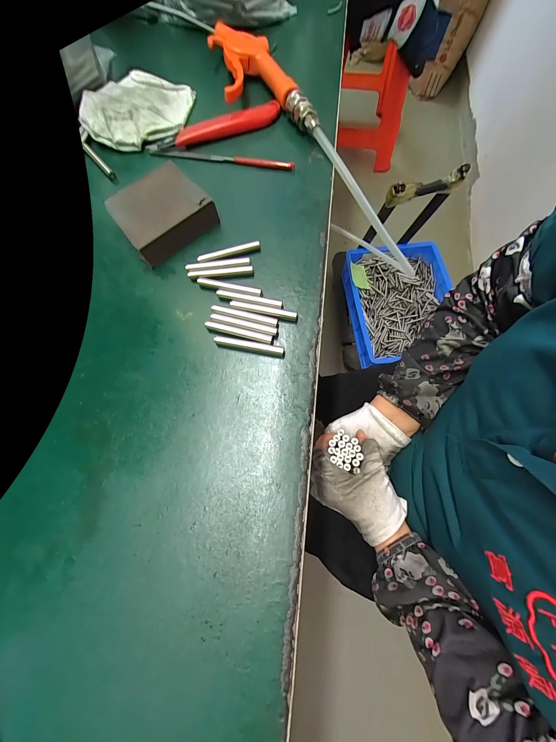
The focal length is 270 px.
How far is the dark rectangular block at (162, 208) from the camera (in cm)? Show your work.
Endpoints: (129, 241), (203, 190)
Actual size ≈ 8.3 cm
Size in pixels = √((203 − 129)² + (241 − 190)²) = 90 px
Distance from the camera = focal length × actual size / size in pixels = 270 × 8.3 / 90 = 24.9 cm
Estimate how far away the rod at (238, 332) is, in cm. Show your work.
Endpoints: (204, 325), (272, 341)
Actual size ≈ 5.7 cm
Size in pixels = √((272 − 204)² + (341 − 325)²) = 70 px
Distance from the camera = focal length × actual size / size in pixels = 270 × 5.7 / 70 = 22.0 cm
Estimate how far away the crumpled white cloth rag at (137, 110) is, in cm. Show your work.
Endpoints: (87, 133), (190, 86)
Actual size ≈ 12.2 cm
Size in pixels = √((190 − 87)² + (133 − 86)²) = 113 px
Distance from the camera = focal length × actual size / size in pixels = 270 × 12.2 / 113 = 29.2 cm
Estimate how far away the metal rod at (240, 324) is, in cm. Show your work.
Endpoints: (210, 315), (277, 331)
Actual size ≈ 5.7 cm
Size in pixels = √((277 − 210)² + (331 − 315)²) = 69 px
Distance from the camera = focal length × actual size / size in pixels = 270 × 5.7 / 69 = 22.3 cm
